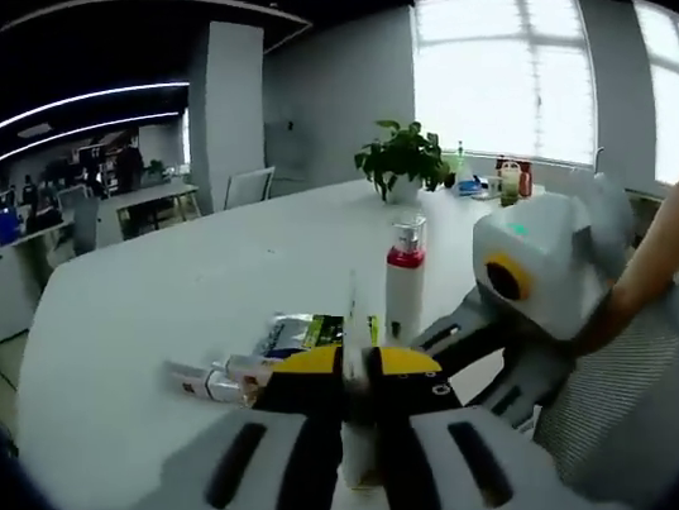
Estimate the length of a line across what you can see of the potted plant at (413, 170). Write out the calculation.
True size ≈ 31.3 cm
Edge pixels: (372, 143), (437, 185)
Apparent size = sqrt((437 - 372)^2 + (185 - 143)^2) = 77 px
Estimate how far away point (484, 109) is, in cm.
209.4
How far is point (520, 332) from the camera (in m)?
0.127
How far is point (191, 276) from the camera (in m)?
0.504
